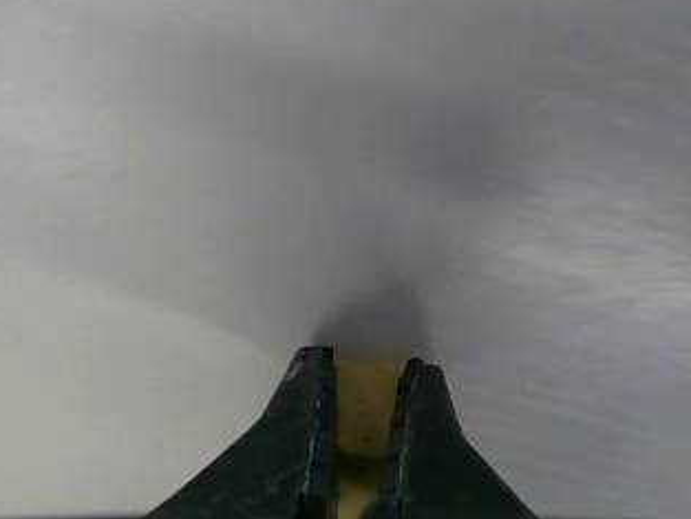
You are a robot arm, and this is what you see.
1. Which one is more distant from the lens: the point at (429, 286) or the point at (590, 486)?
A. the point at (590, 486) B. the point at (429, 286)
A. the point at (590, 486)
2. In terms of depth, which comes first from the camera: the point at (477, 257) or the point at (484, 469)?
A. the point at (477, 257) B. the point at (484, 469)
B. the point at (484, 469)
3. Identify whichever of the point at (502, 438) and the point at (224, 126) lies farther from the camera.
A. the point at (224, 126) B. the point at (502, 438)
B. the point at (502, 438)
